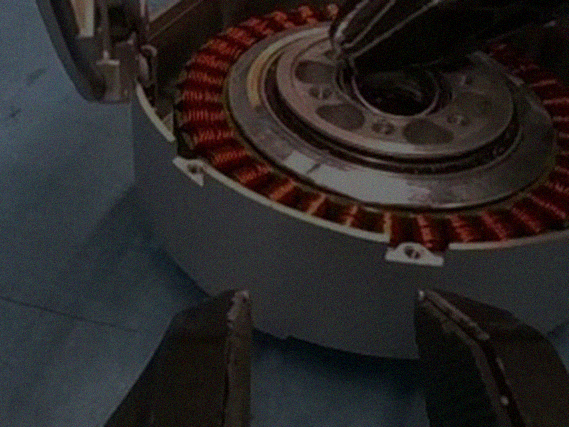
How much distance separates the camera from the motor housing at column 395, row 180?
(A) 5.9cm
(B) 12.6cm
B
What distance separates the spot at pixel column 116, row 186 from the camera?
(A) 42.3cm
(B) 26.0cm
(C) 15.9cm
C
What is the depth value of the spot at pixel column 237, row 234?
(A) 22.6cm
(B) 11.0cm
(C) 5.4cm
B
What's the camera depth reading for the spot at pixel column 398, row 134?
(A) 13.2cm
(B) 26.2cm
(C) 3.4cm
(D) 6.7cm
A
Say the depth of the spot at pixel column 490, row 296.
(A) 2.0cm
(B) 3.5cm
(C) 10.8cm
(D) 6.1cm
C
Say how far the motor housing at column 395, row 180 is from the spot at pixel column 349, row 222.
1.7cm.
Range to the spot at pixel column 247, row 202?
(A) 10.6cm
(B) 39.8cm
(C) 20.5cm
A
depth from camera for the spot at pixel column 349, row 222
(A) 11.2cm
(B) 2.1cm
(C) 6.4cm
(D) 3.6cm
A
